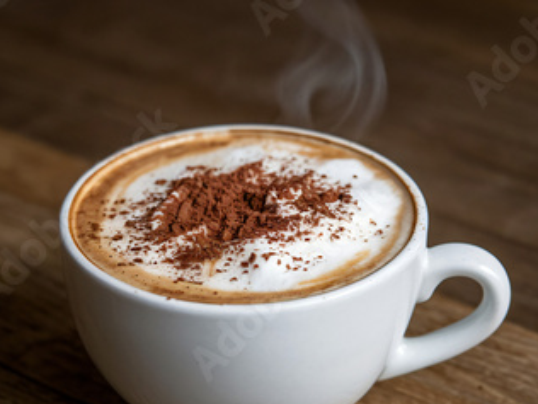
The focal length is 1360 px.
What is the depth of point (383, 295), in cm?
36.5
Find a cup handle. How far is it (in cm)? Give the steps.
Location: (462, 328)
Edges: (385, 379), (491, 254)
Size in pixels = √((491 - 385)² + (379 - 254)²) = 164 px
Physical size ≈ 4.7 cm
Distance = focal length · physical size / size in pixels = 1360 · 4.7 / 164 = 39.0 cm
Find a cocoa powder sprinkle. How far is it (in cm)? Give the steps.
Location: (235, 210)
Edges: (126, 225), (349, 195)
Size in pixels = √((349 - 126)² + (225 - 195)²) = 225 px
Physical size ≈ 6.4 cm
Distance = focal length · physical size / size in pixels = 1360 · 6.4 / 225 = 38.7 cm
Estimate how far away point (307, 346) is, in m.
0.357
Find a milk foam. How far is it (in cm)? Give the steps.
Location: (269, 254)
Edges: (99, 230), (402, 210)
Size in pixels = √((402 - 99)² + (230 - 210)²) = 304 px
Physical size ≈ 8.4 cm
Distance = focal length · physical size / size in pixels = 1360 · 8.4 / 304 = 37.6 cm
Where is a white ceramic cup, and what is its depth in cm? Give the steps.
Location: (274, 340)
Edges: (91, 357), (506, 309)
Size in pixels = √((506 - 91)² + (357 - 309)²) = 418 px
Physical size ≈ 11.2 cm
Distance = focal length · physical size / size in pixels = 1360 · 11.2 / 418 = 36.4 cm
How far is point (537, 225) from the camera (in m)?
0.505
